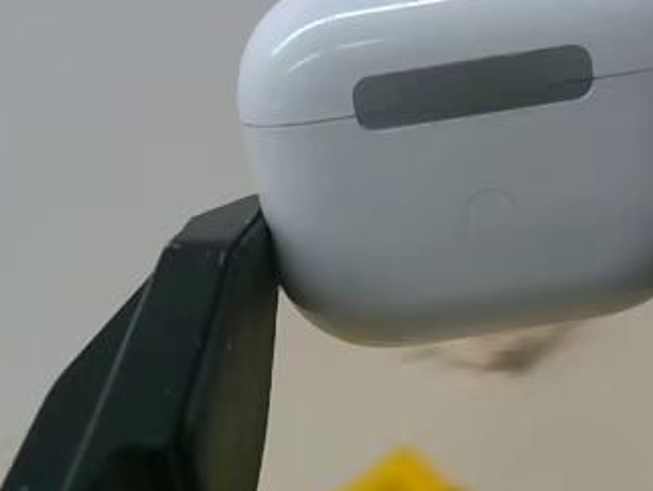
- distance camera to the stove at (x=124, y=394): Not in this picture.
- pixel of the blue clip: Not in view.
